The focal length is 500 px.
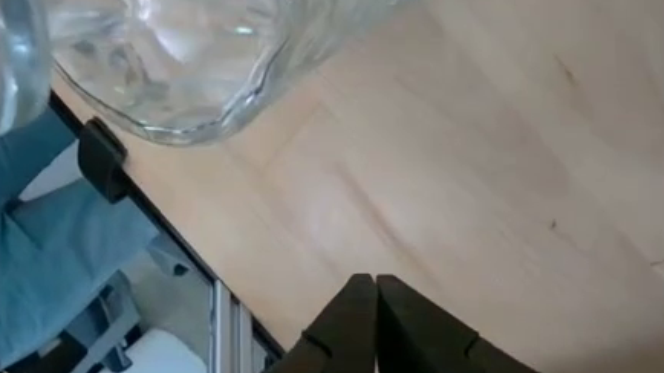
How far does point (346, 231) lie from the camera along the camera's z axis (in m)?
0.176

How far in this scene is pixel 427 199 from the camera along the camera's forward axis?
0.147 meters

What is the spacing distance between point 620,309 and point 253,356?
18.3cm

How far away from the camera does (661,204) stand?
0.110 meters

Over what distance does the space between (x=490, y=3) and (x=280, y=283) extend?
0.489ft

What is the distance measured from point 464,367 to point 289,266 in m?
0.149

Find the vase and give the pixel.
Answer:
(182, 23)

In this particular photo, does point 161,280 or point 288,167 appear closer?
point 288,167

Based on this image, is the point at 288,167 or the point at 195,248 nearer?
the point at 288,167

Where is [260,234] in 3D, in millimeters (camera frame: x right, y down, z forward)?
(-30, 21, 208)

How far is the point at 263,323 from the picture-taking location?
24.8 centimetres

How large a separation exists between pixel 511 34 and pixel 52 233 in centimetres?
80.5

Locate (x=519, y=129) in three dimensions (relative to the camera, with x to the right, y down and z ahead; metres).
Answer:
(0.045, -0.014, 0.120)

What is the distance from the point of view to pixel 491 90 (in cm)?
11.9

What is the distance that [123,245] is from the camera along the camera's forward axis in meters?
0.846

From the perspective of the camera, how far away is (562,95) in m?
0.110

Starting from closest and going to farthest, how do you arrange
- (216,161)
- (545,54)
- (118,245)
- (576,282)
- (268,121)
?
(545,54), (576,282), (268,121), (216,161), (118,245)

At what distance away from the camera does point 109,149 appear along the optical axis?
9.40 inches
